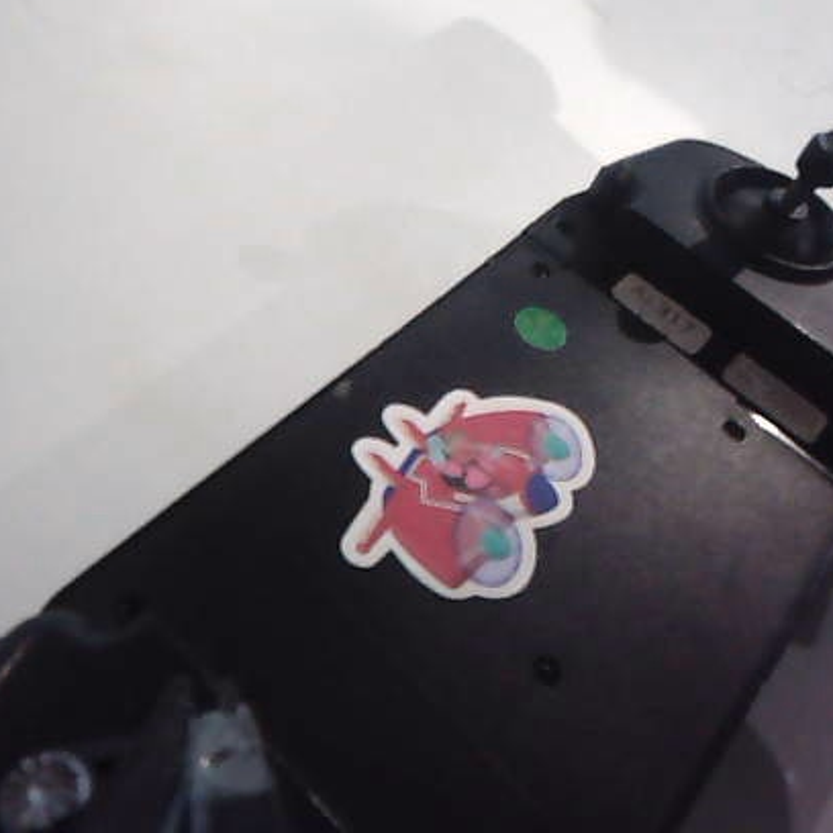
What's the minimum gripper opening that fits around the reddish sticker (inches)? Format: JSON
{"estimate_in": 1.4}
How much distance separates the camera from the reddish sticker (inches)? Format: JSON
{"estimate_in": 6.1}
